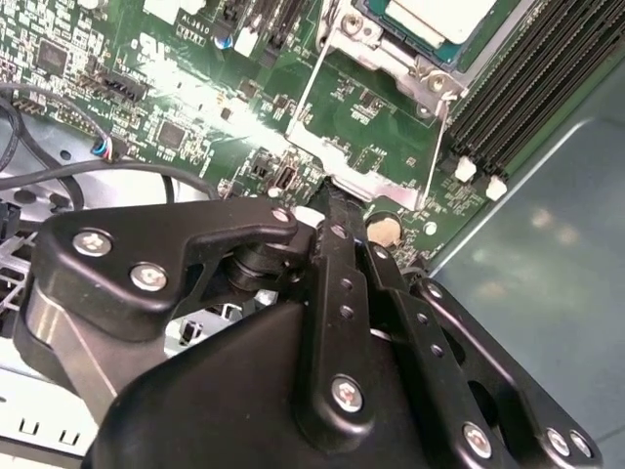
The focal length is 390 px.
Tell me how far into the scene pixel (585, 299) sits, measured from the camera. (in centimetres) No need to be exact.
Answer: The depth is 14 cm.
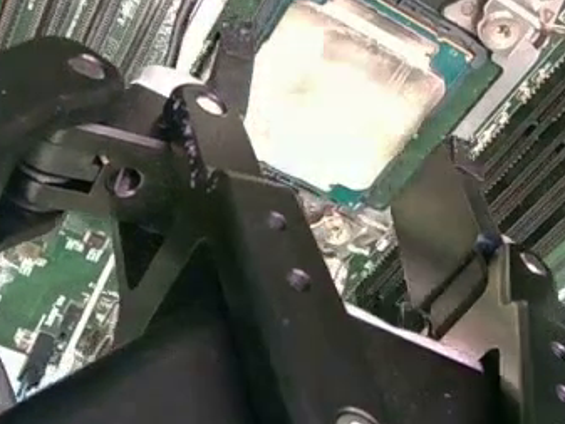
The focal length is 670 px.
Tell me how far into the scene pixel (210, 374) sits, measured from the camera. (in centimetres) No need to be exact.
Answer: The depth is 7 cm.
